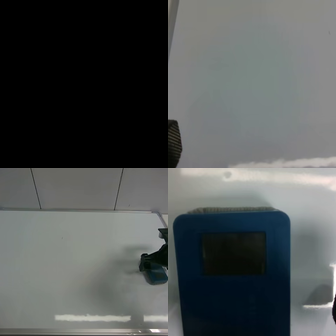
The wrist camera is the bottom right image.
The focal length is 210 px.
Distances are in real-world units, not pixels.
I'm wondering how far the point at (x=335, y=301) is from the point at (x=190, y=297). 7.9 centimetres
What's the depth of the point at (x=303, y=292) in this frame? 14.1 centimetres
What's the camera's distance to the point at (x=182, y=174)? 13.0 centimetres
